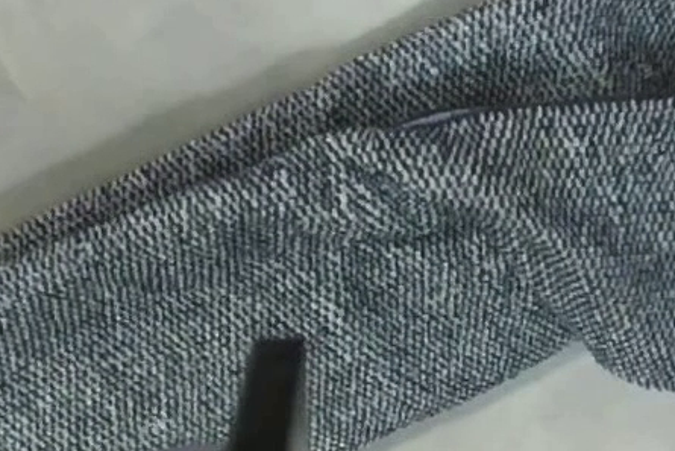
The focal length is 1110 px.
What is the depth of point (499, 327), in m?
0.403
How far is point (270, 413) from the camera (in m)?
0.133
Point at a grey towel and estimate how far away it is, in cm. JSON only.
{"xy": [332, 263], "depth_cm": 38.4}
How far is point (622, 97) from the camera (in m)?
0.369
